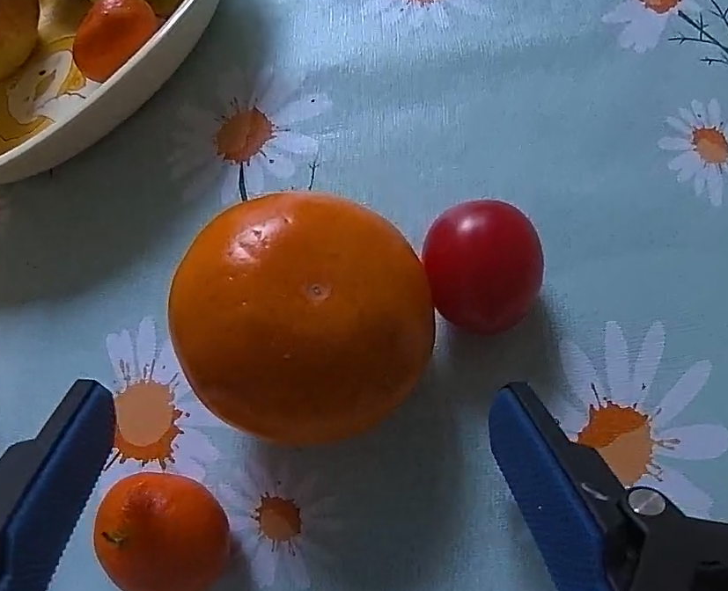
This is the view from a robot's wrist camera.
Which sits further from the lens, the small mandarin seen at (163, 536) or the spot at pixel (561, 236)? Between the spot at pixel (561, 236) and the small mandarin seen at (163, 536), the one lying at greater depth is the spot at pixel (561, 236).
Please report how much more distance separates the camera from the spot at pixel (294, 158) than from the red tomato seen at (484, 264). Measured from the camera, the spot at pixel (294, 158) sits behind the red tomato seen at (484, 264) by 5.0 cm.
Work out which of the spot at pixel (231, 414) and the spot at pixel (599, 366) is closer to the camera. Between the spot at pixel (231, 414) and the spot at pixel (599, 366), the one that comes first in depth is the spot at pixel (231, 414).
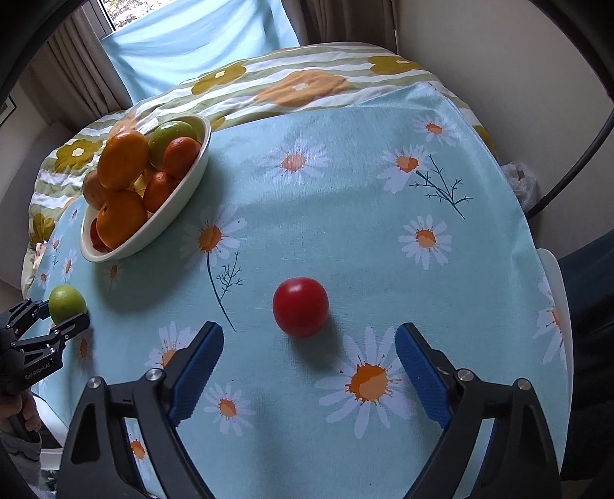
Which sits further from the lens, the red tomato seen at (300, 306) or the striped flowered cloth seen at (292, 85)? Between the striped flowered cloth seen at (292, 85) and the red tomato seen at (300, 306), the one lying at greater depth is the striped flowered cloth.
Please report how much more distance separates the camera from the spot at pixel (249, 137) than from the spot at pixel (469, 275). Measured from the camera, the spot at pixel (249, 137) sits behind the spot at pixel (469, 275) by 9.1 cm.
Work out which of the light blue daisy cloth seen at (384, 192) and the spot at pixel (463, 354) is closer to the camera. Between the light blue daisy cloth seen at (384, 192) and the spot at pixel (463, 354), the one that comes first in depth is the spot at pixel (463, 354).
